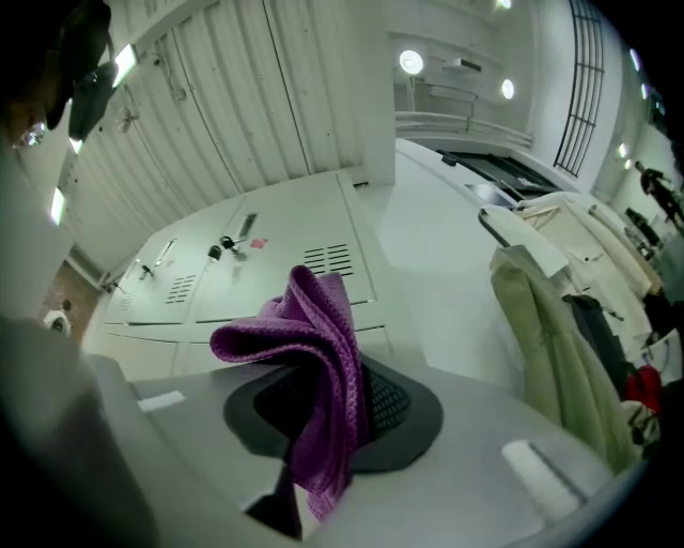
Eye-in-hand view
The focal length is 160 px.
Q1. Looking at this photo, what's the depth of the cloth seen at (320, 352) (mm)?
A1. 81 millimetres

Q2. Give me the range from the camera to the surface at (277, 193). (Unit: mm)
A2. 419 millimetres

Q3. What is the depth value of the surface at (352, 238) (mm)?
A3. 256 millimetres

Q4. How far does the camera sit from the surface at (275, 331) (mm)?
A4. 79 millimetres

